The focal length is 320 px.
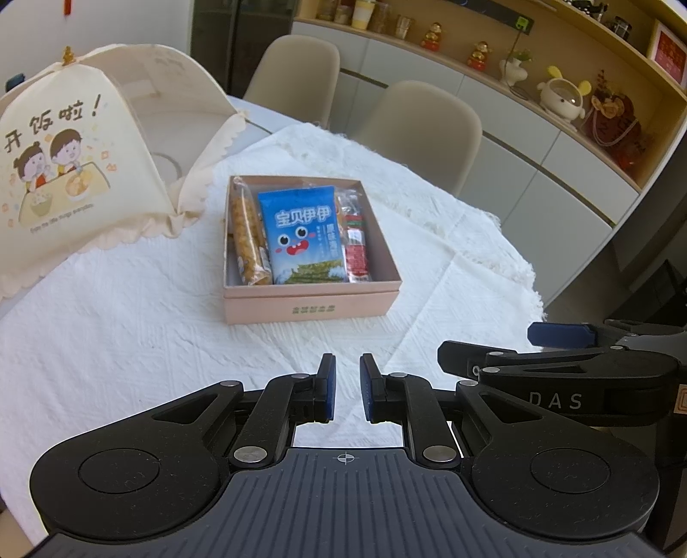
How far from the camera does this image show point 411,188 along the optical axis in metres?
0.613

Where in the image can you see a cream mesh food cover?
(72, 172)

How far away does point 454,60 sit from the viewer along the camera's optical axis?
1.092m

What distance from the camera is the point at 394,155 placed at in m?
1.003

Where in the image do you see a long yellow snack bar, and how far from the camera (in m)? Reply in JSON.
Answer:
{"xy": [248, 234], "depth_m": 0.371}

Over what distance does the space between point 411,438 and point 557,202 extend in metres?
1.347

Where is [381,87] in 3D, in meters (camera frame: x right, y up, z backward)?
(0.155, 0.827, -1.169)

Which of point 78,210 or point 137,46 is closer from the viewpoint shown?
point 78,210

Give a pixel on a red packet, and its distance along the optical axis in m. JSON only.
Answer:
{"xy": [357, 249], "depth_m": 0.430}

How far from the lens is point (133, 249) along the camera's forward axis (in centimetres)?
38.3

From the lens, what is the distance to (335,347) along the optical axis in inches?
14.61

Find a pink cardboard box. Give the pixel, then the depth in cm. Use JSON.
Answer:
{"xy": [308, 307], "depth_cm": 36.1}

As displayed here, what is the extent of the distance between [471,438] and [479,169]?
4.324ft

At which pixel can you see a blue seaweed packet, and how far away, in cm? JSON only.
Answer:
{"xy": [302, 238], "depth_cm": 36.9}

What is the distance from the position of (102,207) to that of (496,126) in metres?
1.256

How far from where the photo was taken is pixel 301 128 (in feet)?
2.237

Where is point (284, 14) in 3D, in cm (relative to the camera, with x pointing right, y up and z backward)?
(-29.5, 130.9, -113.5)

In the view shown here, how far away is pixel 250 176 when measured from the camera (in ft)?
1.385

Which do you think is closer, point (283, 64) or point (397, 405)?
point (397, 405)

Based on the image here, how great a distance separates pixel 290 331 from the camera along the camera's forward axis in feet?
1.213

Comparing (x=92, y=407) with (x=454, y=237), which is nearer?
(x=92, y=407)

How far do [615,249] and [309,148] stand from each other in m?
3.177
